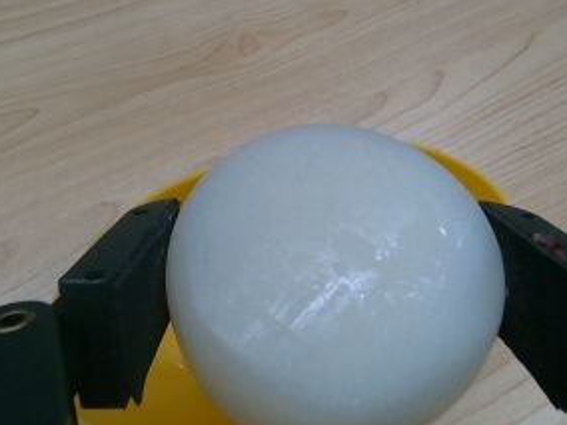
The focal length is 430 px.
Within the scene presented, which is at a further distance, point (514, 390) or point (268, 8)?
point (268, 8)

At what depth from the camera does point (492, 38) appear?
23.1cm

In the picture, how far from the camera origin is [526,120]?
20.8 centimetres

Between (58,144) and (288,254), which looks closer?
(288,254)

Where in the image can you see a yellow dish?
[460,168]

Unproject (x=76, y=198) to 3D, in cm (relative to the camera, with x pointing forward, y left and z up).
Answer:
(17.9, 8.6, 0.6)

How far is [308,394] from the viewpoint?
2.69 inches

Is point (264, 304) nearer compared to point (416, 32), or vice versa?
point (264, 304)

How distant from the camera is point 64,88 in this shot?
0.204 meters

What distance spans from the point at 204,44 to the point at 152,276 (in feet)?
0.560

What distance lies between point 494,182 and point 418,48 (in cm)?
8.3

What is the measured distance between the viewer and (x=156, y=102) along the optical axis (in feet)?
0.664

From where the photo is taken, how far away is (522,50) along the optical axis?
22.8 cm

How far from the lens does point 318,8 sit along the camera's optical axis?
23.4 centimetres

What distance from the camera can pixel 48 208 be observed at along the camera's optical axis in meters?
0.177

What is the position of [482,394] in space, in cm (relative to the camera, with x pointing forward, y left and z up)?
(15.4, -7.1, -6.5)

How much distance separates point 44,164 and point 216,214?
0.456ft

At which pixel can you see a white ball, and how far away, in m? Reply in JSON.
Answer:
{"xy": [336, 284], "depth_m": 0.074}

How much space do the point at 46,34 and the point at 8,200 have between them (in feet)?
0.311
